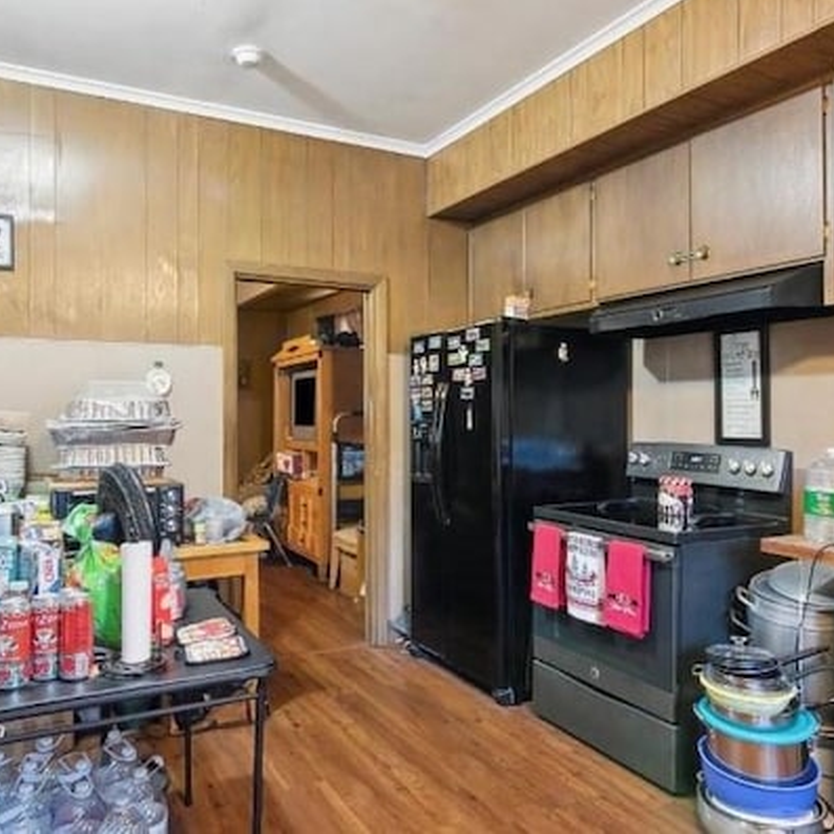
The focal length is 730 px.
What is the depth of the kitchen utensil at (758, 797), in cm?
200.2
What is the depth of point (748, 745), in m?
2.012
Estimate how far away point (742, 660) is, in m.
2.094
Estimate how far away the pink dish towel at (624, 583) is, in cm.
253.3
